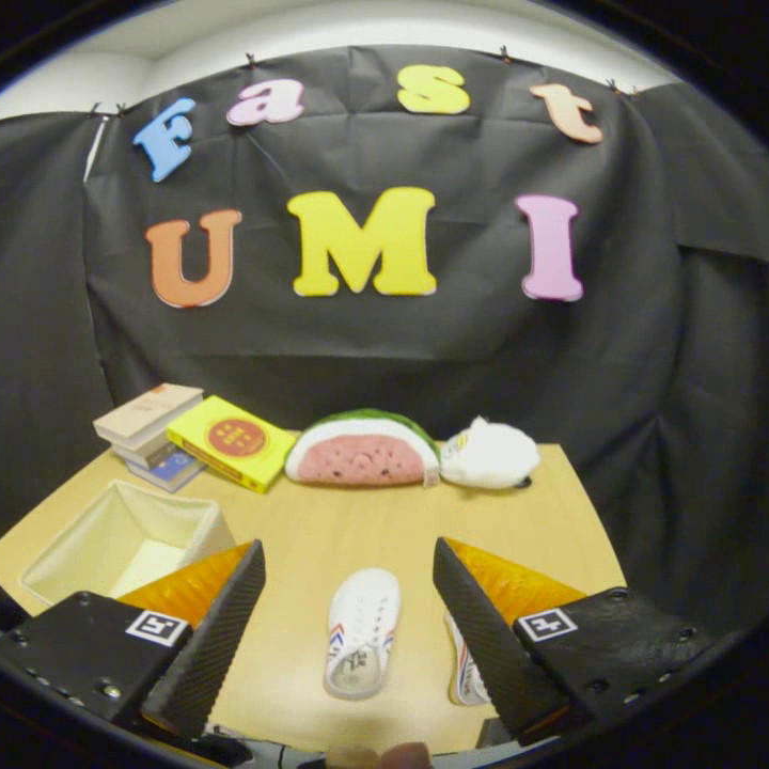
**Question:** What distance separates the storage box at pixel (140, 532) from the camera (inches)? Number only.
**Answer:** 17.2

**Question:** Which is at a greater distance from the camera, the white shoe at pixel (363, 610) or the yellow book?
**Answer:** yellow book

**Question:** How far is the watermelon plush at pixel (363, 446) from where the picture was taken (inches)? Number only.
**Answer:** 25.1

